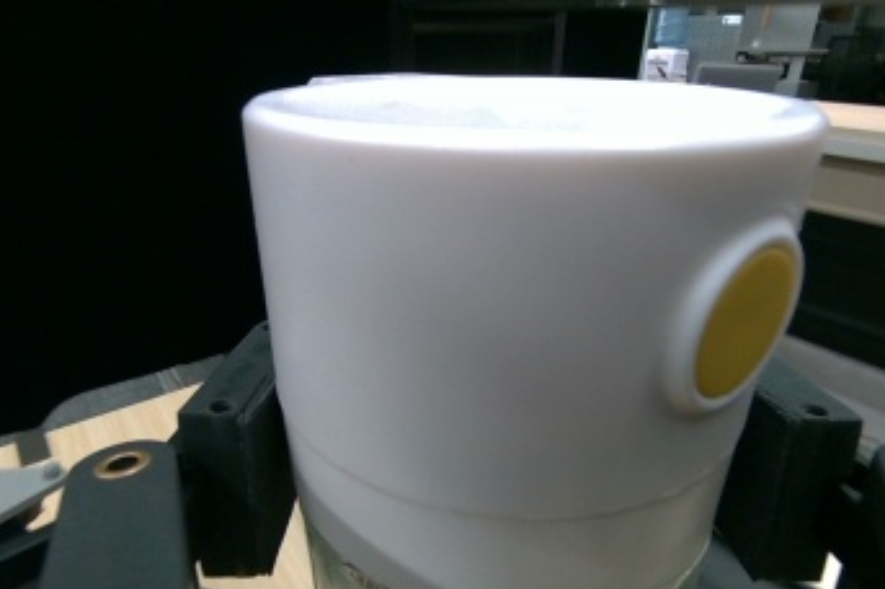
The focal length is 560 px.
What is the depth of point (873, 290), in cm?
121.6
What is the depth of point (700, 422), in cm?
6.3
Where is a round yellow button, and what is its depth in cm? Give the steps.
Pixel: (739, 321)
Edges: (702, 393), (788, 249)
Size in the image = √((788 - 702)² + (393 - 249)²) = 168 px
Real size ≈ 1.7 cm
Distance from the camera = focal length · real size / size in the image = 560 · 1.7 / 168 = 5.7 cm
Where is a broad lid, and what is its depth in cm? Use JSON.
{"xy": [509, 298], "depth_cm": 5.1}
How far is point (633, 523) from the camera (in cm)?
6.5
